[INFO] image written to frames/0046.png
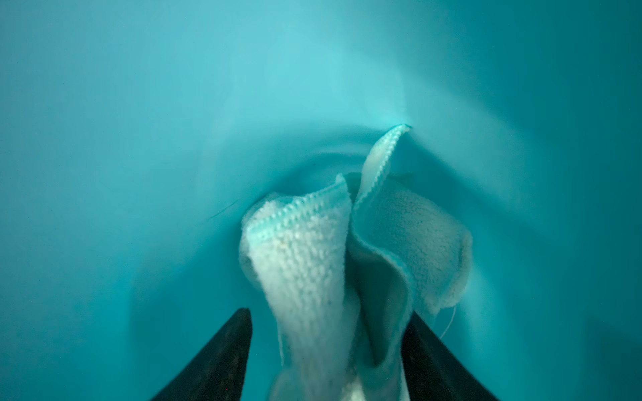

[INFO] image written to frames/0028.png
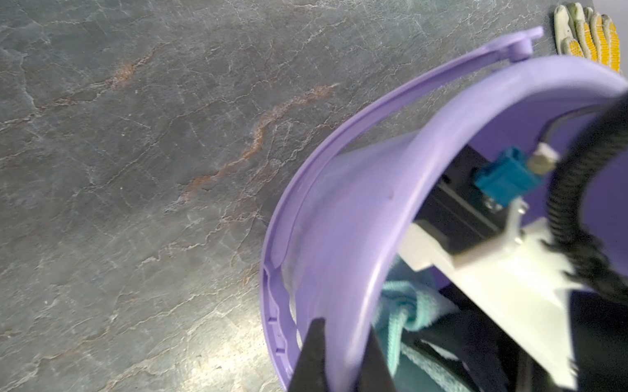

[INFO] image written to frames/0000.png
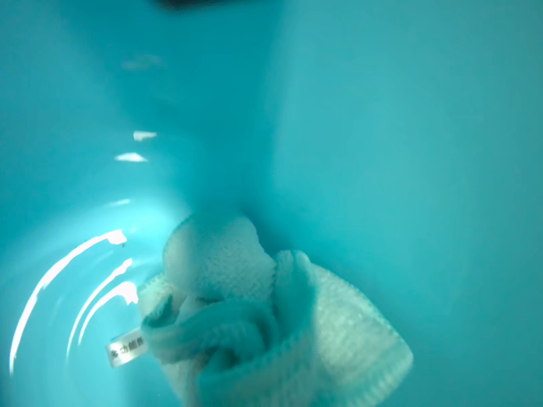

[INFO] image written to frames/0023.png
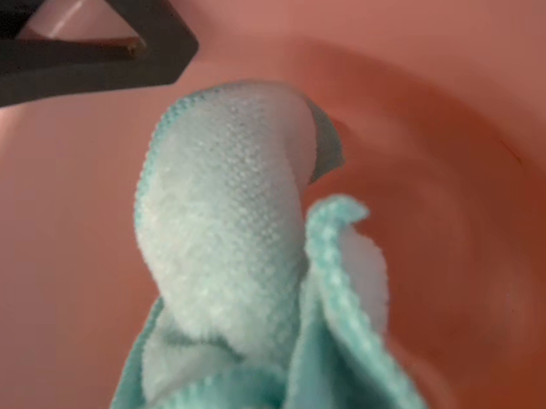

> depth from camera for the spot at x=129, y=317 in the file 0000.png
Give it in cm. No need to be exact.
11 cm
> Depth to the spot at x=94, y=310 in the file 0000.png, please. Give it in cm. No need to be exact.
10 cm
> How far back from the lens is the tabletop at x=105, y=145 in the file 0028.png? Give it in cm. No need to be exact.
23 cm
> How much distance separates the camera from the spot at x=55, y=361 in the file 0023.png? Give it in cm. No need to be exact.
14 cm
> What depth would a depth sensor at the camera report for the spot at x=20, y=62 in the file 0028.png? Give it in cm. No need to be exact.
21 cm
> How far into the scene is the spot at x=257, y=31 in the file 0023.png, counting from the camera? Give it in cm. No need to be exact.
13 cm
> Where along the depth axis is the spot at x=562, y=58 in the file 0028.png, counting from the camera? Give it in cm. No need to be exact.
8 cm
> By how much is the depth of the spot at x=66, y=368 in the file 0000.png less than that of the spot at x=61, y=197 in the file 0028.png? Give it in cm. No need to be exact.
12 cm
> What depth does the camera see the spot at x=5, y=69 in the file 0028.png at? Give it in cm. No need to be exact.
21 cm
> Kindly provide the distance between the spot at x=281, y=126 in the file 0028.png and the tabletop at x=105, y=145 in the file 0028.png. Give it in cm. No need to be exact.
14 cm
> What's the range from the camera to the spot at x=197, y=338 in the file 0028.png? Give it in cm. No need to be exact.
24 cm
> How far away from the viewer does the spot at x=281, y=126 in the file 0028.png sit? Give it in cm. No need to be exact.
26 cm
